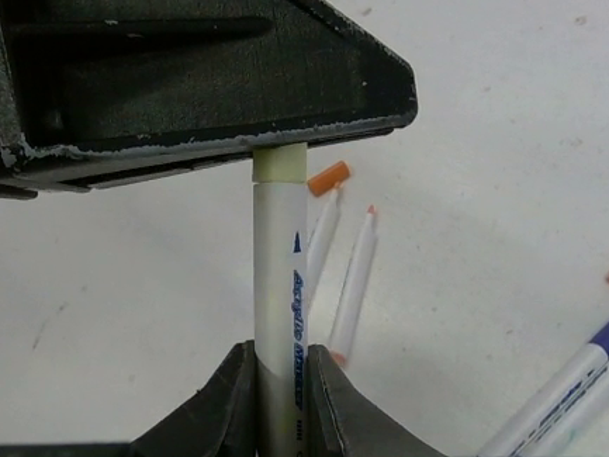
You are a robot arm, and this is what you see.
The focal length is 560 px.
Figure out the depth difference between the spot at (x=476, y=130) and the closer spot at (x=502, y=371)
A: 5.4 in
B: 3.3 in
B: 3.3 in
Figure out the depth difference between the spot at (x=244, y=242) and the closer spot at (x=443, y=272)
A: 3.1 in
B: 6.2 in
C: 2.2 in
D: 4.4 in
C: 2.2 in
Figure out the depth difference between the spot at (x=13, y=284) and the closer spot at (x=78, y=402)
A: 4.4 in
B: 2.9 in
B: 2.9 in
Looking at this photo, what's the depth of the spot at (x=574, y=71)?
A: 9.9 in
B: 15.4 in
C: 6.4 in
B: 15.4 in
